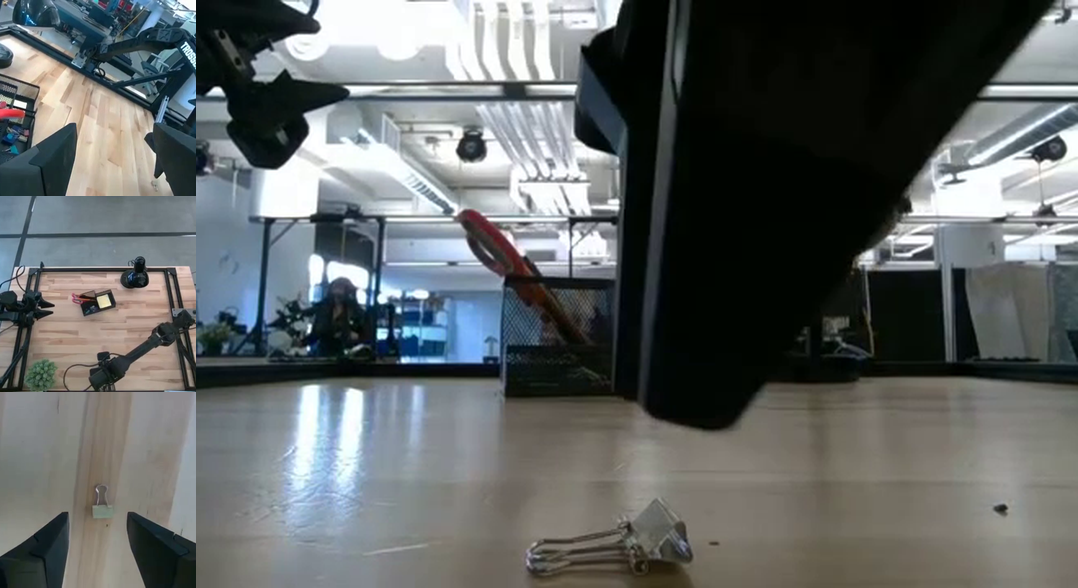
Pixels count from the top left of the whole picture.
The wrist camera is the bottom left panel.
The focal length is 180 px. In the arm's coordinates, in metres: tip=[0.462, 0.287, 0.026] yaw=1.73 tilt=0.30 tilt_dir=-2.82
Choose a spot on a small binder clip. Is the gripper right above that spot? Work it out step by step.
Small binder clip: at (102, 507)
Where the gripper would land: (100, 512)
Error right in the picture ≈ 0.001 m
Error up in the picture ≈ 0.004 m
Picture right, in the arm's axes = (cos(yaw), sin(yaw)) = (cos(1.73), sin(1.73)) = (-0.159, 0.987)
Picture up, in the arm's axes = (-sin(yaw), cos(yaw)) = (-0.987, -0.159)
Move = error right × picture right + error up × picture up = 0.001 × (-0.159, 0.987) + 0.004 × (-0.987, -0.159) = (-0.004, 0.000) m
Target = tip + move = (0.462, 0.287) + (-0.004, 0.000) = (0.458, 0.287) m
Length of the move = √((-0.004)² + 0.000²) = 0.004 m
Lined up (within 0.02 m)? 0.004 < 0.02, so yes
